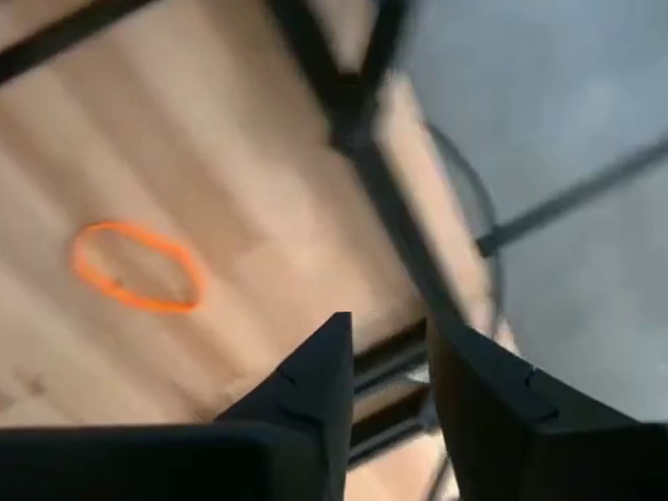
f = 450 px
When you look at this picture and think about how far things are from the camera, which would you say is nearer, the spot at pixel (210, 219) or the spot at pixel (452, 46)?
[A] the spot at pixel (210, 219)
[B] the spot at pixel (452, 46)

A

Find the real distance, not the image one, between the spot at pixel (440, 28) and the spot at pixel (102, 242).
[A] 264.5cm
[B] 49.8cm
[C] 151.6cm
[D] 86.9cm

D

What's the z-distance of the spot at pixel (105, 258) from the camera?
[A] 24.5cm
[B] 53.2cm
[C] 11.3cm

A

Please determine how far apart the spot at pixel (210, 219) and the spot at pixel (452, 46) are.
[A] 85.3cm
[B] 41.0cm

A

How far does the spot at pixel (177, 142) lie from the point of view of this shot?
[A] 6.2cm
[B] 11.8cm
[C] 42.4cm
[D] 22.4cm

D

